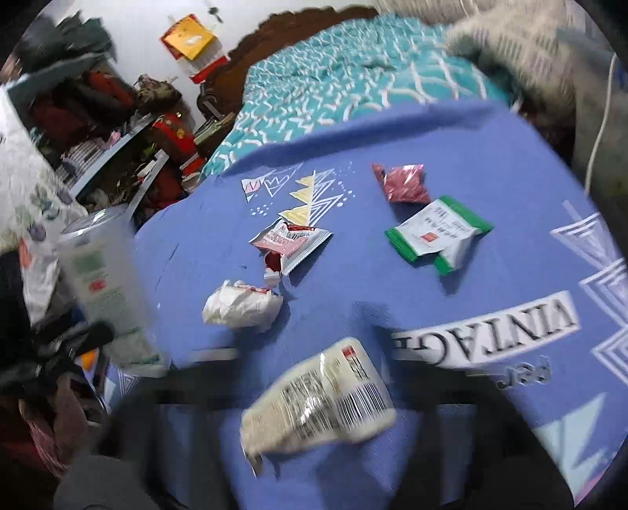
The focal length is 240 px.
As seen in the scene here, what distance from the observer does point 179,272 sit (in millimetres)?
351

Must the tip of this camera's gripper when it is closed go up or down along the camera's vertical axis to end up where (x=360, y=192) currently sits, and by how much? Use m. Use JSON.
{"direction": "up", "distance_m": 0.108}

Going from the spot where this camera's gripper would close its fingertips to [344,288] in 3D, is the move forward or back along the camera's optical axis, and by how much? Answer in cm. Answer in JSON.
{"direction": "forward", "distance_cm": 7.4}

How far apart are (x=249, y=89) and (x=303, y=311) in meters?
1.817

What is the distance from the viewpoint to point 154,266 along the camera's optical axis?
0.417 meters

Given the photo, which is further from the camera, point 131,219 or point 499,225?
point 131,219

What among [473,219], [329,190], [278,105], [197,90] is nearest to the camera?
[473,219]

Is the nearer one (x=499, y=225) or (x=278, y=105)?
(x=499, y=225)

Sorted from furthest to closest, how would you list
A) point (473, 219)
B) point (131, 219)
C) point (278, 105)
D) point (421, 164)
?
point (131, 219)
point (278, 105)
point (421, 164)
point (473, 219)

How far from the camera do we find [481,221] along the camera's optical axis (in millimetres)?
177

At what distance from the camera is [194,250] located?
37.0 cm

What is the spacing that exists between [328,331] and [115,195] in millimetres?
1628

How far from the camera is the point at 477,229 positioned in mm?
170

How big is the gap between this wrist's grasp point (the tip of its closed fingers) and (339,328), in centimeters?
5.9

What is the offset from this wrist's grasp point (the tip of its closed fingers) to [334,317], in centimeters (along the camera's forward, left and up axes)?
(6.0, -1.6, -1.6)

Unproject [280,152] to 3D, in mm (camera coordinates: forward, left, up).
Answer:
(451, 65, 200)

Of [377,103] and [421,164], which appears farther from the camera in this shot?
[377,103]

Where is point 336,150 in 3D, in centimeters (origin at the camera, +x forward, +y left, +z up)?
(38.4, -3.9, 17.2)

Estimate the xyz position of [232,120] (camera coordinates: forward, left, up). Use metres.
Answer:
(1.628, 0.638, 1.035)

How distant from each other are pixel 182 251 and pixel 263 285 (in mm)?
237

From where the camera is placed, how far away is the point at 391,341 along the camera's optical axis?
0.512ft

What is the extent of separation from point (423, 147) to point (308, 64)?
4.603 ft

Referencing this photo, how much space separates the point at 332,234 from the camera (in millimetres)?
252

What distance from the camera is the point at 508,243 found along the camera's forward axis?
0.502 ft

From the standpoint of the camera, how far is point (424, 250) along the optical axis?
0.582 feet

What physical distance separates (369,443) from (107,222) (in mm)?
217
